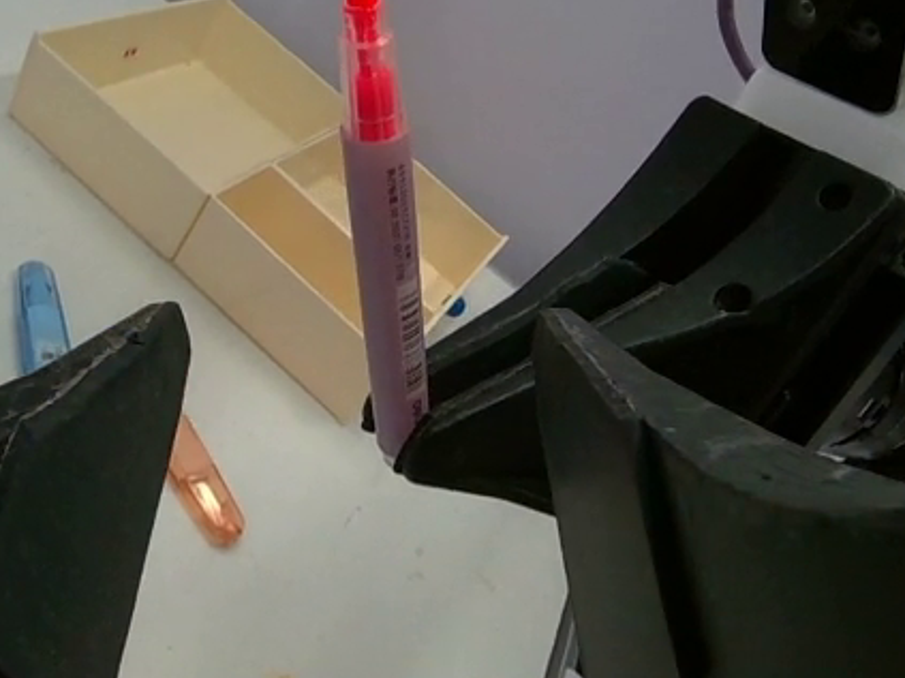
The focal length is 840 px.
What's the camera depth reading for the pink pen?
~16 centimetres

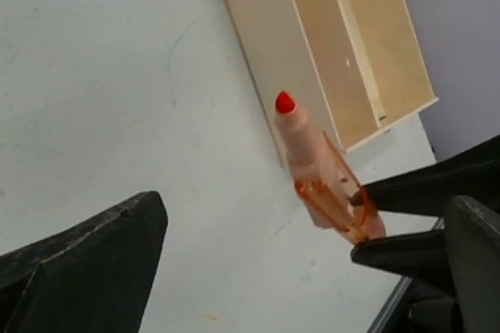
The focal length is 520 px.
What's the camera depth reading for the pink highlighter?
~18 centimetres

